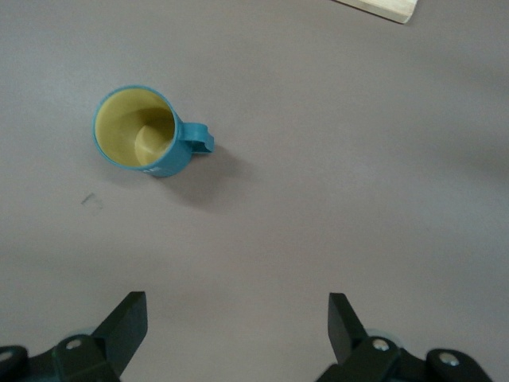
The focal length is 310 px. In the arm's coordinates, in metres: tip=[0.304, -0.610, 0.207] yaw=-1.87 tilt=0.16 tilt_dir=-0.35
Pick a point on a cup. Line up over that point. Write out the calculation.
Cup: at (140, 134)
Going straight down, the gripper lands at: (247, 257)
Offset right in the picture ≈ -0.133 m
Offset up in the picture ≈ 0.155 m
Picture right, in the arm's axes = (cos(yaw), sin(yaw)) = (cos(-1.87), sin(-1.87)) = (-0.295, -0.956)
Picture up, in the arm's axes = (-sin(yaw), cos(yaw)) = (0.956, -0.295)
Move = offset right × picture right + offset up × picture up = -0.133 × (-0.295, -0.956) + 0.155 × (0.956, -0.295) = (0.187, 0.081) m
Target = tip + move = (0.304, -0.610) + (0.187, 0.081) = (0.491, -0.529) m
Distance to move = √(0.187² + 0.081²) = 0.204 m
Lined up already (within 0.02 m)? 0.204 ≥ 0.02, so no
